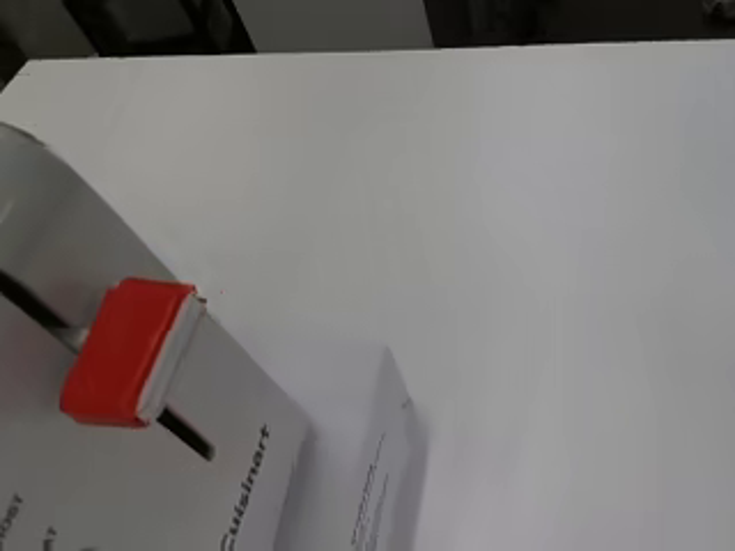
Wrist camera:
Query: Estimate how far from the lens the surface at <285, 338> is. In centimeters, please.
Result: 31.2
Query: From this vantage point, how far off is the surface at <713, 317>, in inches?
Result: 12.9
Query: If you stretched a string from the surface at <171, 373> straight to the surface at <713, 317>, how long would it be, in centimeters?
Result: 26.5
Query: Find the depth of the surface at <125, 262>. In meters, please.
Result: 0.181
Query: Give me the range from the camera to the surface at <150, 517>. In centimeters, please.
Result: 19.1
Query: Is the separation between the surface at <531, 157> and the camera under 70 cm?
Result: yes
